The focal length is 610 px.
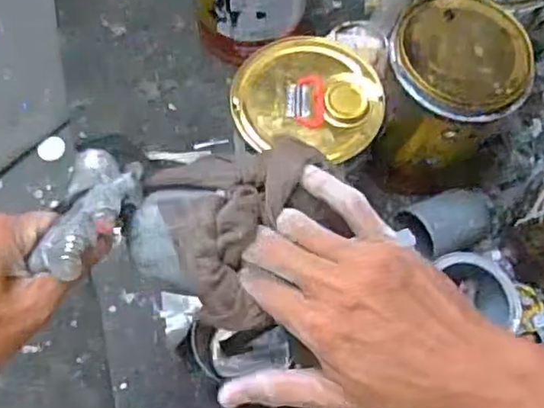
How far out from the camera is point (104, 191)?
0.37 meters

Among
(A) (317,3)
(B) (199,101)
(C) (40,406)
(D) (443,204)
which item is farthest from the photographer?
(A) (317,3)

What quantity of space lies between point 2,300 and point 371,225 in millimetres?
204

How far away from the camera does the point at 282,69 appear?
0.67 metres

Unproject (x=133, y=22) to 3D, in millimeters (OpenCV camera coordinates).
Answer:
(-215, -282, 930)

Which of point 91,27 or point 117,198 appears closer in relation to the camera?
point 117,198

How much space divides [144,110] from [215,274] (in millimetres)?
599

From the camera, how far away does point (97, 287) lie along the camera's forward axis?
0.76m

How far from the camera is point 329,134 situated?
2.134ft

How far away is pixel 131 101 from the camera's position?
0.88 meters

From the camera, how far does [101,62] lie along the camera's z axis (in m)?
0.91

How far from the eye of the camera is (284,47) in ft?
2.25

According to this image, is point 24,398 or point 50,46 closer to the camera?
point 24,398

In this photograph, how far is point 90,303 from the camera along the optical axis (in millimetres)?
759

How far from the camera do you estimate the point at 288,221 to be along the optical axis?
34.5cm

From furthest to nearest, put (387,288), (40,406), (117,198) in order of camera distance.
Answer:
(40,406)
(117,198)
(387,288)

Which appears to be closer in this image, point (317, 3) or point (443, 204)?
point (443, 204)

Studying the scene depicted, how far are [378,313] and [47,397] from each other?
54.1cm

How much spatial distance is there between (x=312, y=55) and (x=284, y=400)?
0.43 m

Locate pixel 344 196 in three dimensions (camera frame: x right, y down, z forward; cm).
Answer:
(4.0, -0.4, 34.0)

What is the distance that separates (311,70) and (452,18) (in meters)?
0.18

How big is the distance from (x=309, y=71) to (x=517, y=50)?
240mm

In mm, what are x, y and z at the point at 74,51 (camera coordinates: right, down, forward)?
(-304, -234, 913)
